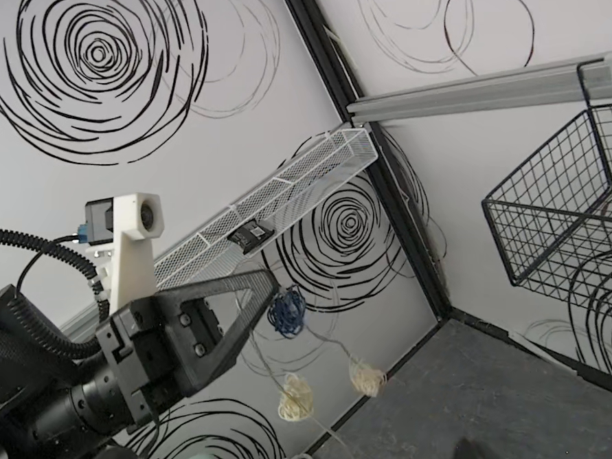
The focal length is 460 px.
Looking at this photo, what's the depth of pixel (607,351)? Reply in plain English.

Pixel (607,351) appears at a camera distance of 66.1 cm.

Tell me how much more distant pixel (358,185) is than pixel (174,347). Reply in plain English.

The distance from the camera to pixel (358,185) exceeds that to pixel (174,347) by 54.3 cm.

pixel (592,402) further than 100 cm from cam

No

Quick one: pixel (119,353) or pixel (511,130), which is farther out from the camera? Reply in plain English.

Of the two, pixel (511,130) and pixel (119,353), the farther is pixel (511,130).

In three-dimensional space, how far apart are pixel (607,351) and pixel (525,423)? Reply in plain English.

Pixel (607,351) and pixel (525,423) are 14.8 cm apart.

